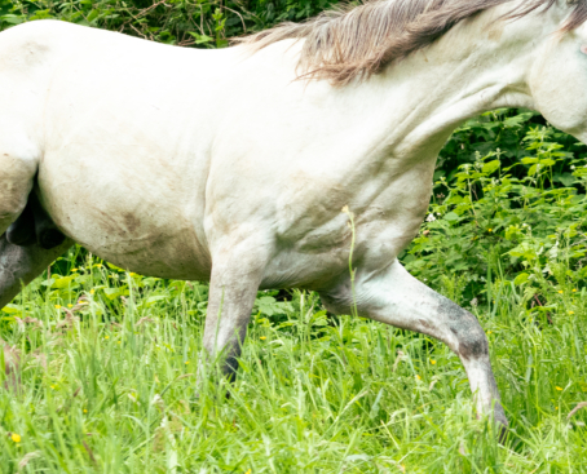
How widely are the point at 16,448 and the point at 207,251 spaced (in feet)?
7.33

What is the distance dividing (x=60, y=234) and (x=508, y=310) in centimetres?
245

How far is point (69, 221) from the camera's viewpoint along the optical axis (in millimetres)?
7758

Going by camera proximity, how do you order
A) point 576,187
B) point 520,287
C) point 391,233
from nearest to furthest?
1. point 391,233
2. point 520,287
3. point 576,187

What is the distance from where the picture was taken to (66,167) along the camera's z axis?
758 cm

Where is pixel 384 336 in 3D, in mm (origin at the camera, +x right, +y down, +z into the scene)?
(394, 430, 8336)

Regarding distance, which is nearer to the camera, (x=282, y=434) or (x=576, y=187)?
(x=282, y=434)

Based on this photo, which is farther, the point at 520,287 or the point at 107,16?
the point at 107,16

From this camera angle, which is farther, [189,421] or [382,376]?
[382,376]

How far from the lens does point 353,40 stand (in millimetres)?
7067

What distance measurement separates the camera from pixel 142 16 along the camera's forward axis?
1466cm

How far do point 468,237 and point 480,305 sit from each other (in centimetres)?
37

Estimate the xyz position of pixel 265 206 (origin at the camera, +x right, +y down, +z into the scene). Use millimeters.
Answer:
(-97, -109, 6767)

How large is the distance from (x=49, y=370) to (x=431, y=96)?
168 centimetres

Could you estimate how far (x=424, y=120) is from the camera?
681 centimetres

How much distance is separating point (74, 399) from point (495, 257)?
15.9 ft

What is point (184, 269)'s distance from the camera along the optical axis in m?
7.60

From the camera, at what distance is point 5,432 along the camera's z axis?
515 centimetres

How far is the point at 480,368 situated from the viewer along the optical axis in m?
6.83

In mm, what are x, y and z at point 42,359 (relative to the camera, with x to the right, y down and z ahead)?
(-806, 393, 6242)

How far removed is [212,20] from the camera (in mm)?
14410

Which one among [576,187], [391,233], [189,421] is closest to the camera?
[189,421]

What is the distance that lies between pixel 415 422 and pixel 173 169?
138 centimetres
